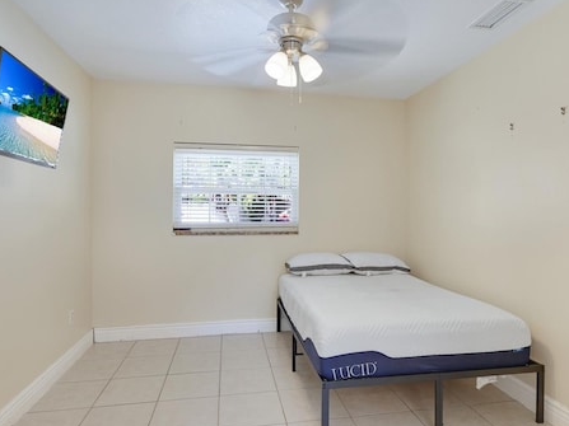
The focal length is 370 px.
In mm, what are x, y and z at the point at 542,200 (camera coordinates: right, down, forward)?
(1581, -78, 2174)

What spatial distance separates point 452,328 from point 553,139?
1277mm

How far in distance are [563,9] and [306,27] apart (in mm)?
1487

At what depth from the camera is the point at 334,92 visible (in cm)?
377

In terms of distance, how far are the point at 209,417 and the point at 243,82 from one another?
9.20 ft

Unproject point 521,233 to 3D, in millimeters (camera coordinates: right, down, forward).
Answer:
(1562, 134, 2349)

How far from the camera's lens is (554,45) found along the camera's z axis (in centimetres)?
211

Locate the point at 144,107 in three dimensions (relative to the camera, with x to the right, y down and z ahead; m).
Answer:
(-1.35, -1.02, 3.59)

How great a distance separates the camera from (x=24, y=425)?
2174 mm

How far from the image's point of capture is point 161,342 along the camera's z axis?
3512mm

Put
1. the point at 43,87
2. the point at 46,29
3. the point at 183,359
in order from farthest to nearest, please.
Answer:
the point at 183,359 → the point at 46,29 → the point at 43,87

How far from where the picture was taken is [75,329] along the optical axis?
3.15 meters

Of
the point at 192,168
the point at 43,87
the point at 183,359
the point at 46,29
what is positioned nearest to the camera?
the point at 43,87

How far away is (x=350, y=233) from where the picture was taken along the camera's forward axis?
392cm

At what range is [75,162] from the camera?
316 cm

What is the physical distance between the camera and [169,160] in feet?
11.9

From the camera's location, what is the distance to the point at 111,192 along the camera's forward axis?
3.57 meters

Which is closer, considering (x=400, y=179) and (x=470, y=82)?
(x=470, y=82)

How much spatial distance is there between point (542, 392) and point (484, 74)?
2.20 metres

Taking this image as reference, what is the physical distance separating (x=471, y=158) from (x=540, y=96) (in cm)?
74

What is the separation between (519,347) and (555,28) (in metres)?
1.89

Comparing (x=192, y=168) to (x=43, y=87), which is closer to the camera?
(x=43, y=87)

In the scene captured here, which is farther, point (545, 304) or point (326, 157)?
point (326, 157)
